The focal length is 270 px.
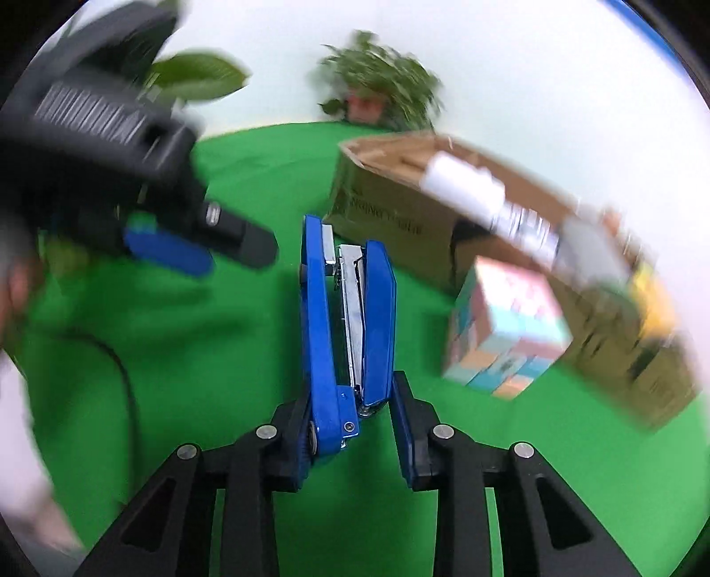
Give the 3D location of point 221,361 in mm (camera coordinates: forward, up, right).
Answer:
(147, -32, -80)

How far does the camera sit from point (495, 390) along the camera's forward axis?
0.16 metres

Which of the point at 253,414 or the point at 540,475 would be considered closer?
the point at 540,475

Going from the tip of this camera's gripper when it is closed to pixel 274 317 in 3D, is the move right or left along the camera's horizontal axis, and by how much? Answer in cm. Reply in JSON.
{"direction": "left", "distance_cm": 5.4}

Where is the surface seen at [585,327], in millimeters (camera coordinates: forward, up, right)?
(153, -15, 176)

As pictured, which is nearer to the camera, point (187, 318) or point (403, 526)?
point (403, 526)

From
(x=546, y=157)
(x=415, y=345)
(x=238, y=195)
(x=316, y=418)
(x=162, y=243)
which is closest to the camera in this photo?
(x=316, y=418)

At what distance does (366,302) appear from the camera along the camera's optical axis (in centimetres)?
12.8

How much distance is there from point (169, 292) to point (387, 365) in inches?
6.74

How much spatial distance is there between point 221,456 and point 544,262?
0.21 metres

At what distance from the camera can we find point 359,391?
0.370ft

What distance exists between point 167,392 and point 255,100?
0.86m

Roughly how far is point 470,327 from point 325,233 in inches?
3.98

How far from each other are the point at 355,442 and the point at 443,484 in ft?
0.25

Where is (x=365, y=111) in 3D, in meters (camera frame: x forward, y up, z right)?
(0.810, 0.720, 0.038)

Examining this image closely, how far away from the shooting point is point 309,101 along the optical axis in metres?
0.75

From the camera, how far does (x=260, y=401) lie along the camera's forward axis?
13.6 centimetres

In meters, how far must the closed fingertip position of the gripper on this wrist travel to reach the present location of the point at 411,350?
0.06

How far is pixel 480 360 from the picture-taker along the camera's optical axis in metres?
0.14

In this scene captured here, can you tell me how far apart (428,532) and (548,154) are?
111.9 centimetres

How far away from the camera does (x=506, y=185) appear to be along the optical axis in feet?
1.38

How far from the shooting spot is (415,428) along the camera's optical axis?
8.0cm

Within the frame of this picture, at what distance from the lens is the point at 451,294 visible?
215mm

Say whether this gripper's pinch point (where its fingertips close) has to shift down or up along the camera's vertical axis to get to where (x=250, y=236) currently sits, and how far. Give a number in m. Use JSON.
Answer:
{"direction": "up", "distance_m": 0.070}

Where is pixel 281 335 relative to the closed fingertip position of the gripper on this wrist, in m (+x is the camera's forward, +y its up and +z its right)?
(0.038, 0.019, -0.048)

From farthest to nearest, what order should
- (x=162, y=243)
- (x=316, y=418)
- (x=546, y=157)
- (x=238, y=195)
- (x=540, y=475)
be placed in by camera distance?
1. (x=546, y=157)
2. (x=238, y=195)
3. (x=162, y=243)
4. (x=316, y=418)
5. (x=540, y=475)

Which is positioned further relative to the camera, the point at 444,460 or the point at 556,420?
the point at 556,420
